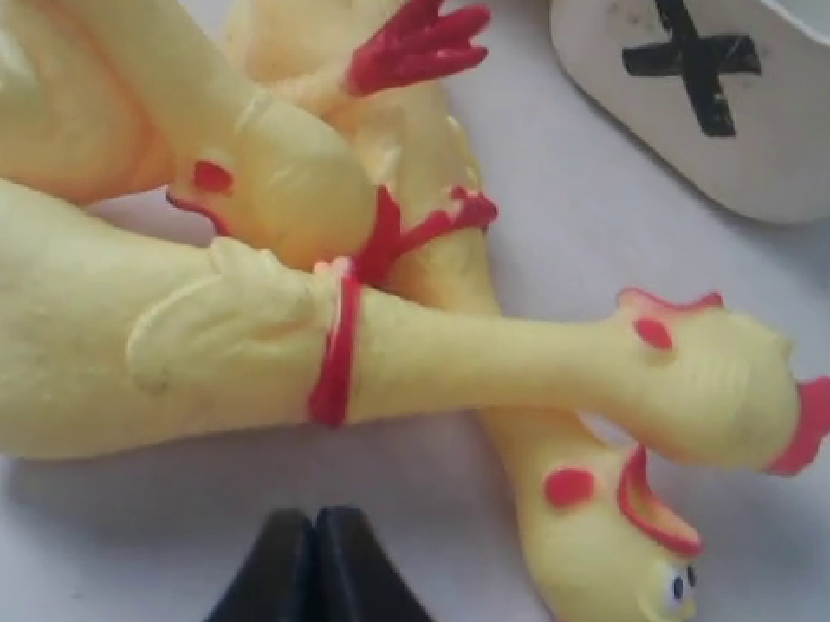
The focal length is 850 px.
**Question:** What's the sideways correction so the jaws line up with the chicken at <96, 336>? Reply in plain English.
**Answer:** Approximately 5.7 centimeters to the left.

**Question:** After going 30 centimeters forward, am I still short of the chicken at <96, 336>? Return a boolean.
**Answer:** False

